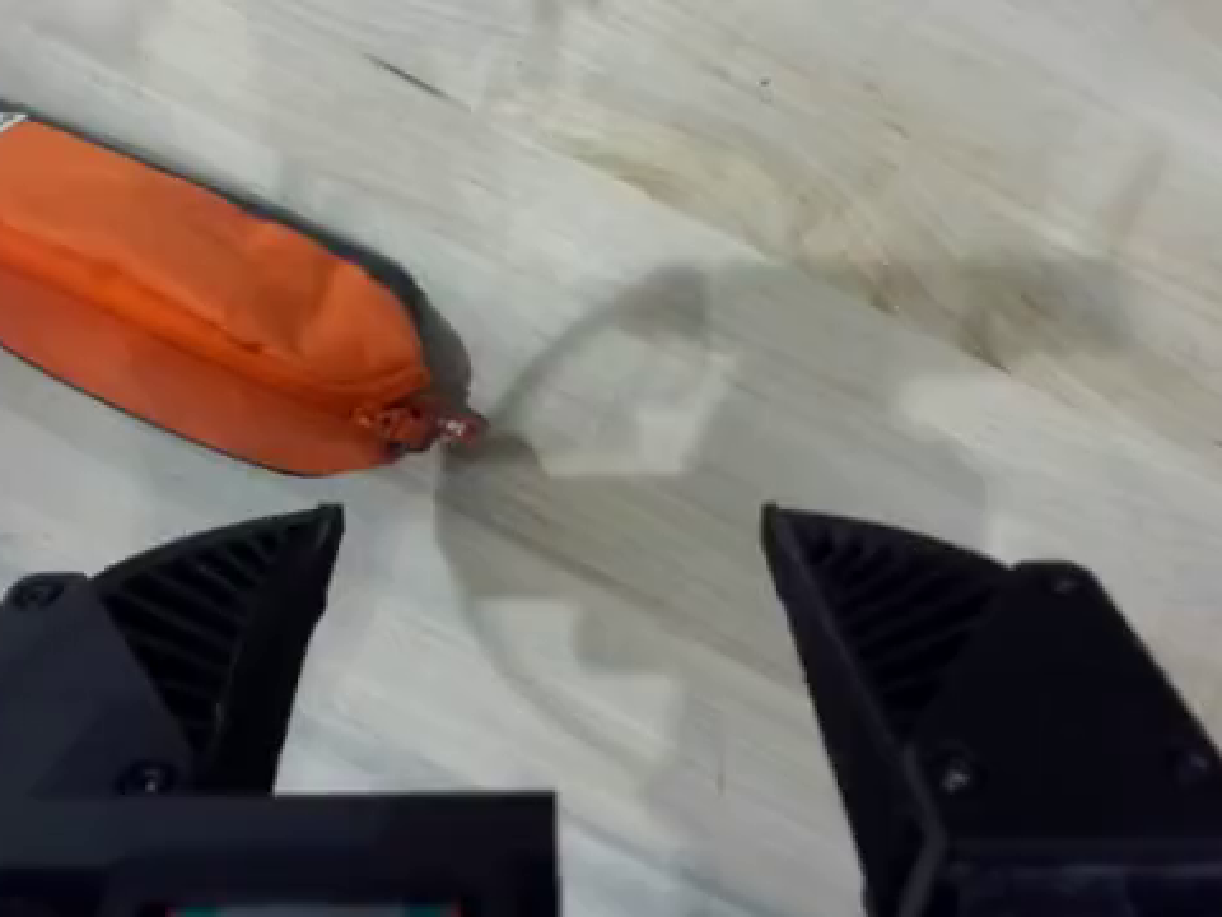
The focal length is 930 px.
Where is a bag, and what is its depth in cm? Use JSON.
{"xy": [100, 268], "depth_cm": 27.0}
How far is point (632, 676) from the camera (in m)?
0.355
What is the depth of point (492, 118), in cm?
33.3
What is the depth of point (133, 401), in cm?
30.8
